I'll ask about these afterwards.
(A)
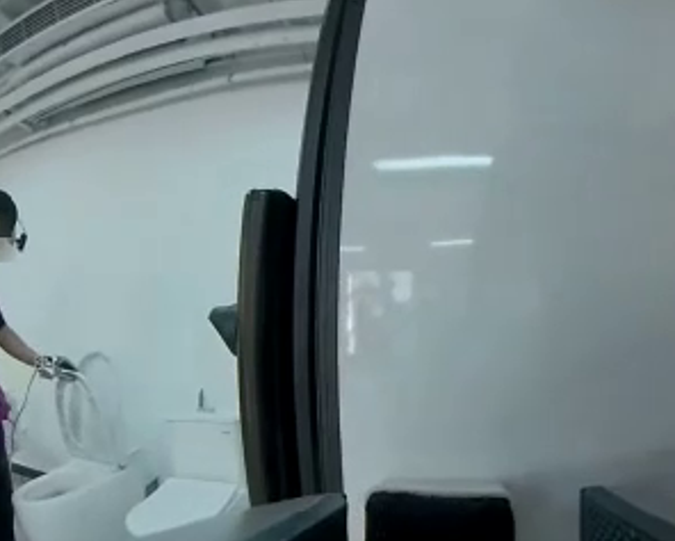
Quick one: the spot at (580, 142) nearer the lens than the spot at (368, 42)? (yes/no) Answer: yes
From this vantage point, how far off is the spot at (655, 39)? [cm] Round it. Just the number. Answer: 13
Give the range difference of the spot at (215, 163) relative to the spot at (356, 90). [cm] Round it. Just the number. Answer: 175
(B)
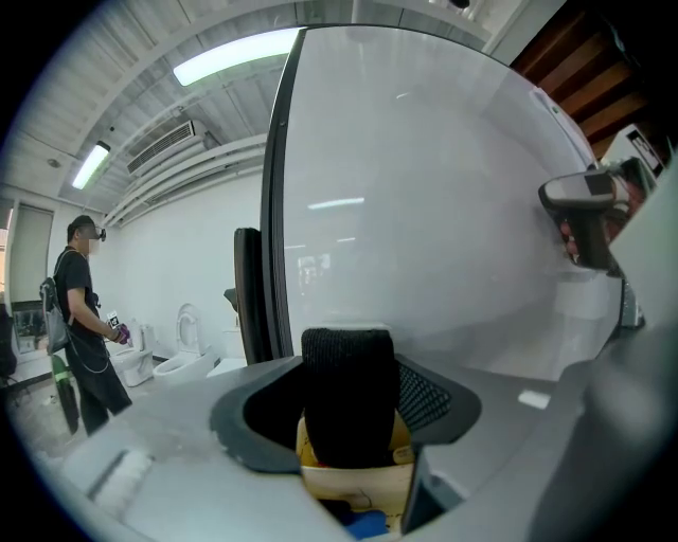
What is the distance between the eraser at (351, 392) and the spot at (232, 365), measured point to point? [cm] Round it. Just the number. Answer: 176
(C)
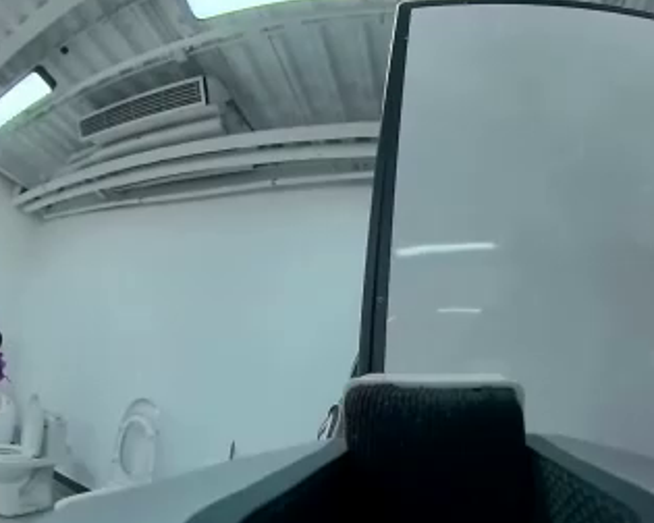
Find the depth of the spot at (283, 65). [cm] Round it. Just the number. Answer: 169
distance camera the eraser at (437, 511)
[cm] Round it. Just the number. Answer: 8
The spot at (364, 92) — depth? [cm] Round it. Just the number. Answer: 179
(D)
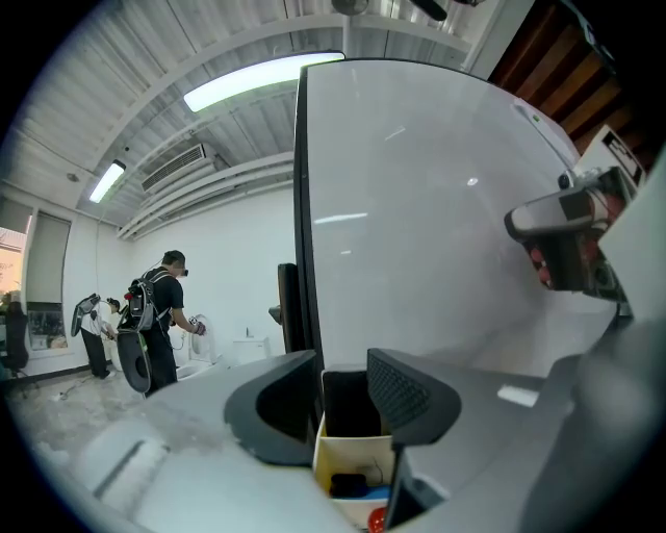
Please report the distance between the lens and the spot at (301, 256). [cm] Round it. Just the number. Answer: 18
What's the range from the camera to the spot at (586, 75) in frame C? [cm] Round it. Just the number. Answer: 24
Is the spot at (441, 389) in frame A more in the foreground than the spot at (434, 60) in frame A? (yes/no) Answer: yes
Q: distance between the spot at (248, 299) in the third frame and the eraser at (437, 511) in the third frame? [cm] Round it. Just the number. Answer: 199
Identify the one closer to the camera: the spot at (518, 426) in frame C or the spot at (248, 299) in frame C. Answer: spot at (518, 426) in frame C
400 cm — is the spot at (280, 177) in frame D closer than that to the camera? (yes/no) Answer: yes
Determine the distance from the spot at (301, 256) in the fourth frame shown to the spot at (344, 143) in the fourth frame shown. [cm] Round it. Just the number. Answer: 18
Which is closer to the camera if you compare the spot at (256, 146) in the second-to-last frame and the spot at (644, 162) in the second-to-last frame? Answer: spot at (644, 162) in the second-to-last frame
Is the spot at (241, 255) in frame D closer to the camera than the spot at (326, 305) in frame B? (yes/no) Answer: no
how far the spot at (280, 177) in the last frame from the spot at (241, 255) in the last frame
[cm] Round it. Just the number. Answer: 106
